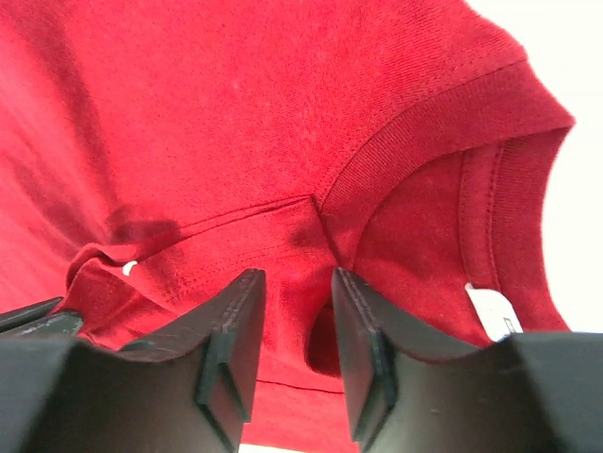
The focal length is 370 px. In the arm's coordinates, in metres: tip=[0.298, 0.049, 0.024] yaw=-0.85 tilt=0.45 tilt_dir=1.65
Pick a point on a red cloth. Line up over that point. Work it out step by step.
Red cloth: pixel (200, 141)
Where the gripper would land: (306, 247)
Gap right in the image ~ -0.049 m
Gap up in the image ~ 0.041 m
Image right, in the arm's axes = (cos(yaw), sin(yaw)) = (cos(-0.85), sin(-0.85)) = (0.660, -0.751)
Image up, in the arm's axes = (-sin(yaw), cos(yaw)) = (0.751, 0.660)
Move = gap right * image right + gap up * image up = -0.049 * (0.660, -0.751) + 0.041 * (0.751, 0.660) = (-0.002, 0.064) m
New position = tip + move = (0.298, 0.049) + (-0.002, 0.064) = (0.296, 0.113) m
Length of the move = sqrt((-0.002)**2 + 0.064**2) = 0.064 m
Already lined up (within 0.02 m)? 0.064 >= 0.02, so no
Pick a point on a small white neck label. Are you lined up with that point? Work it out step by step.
Small white neck label: pixel (495, 310)
Where the gripper would land: (306, 247)
Gap right in the image ~ 0.078 m
Gap up in the image ~ -0.008 m
Image right, in the arm's axes = (cos(yaw), sin(yaw)) = (cos(-0.85), sin(-0.85)) = (0.660, -0.751)
Image up, in the arm's axes = (-sin(yaw), cos(yaw)) = (0.751, 0.660)
Move = gap right * image right + gap up * image up = 0.078 * (0.660, -0.751) + (-0.008) * (0.751, 0.660) = (0.045, -0.064) m
New position = tip + move = (0.298, 0.049) + (0.045, -0.064) = (0.343, -0.015) m
Length of the move = sqrt(0.045**2 + (-0.064)**2) = 0.078 m
Lined up (within 0.02 m)? 0.078 >= 0.02, so no
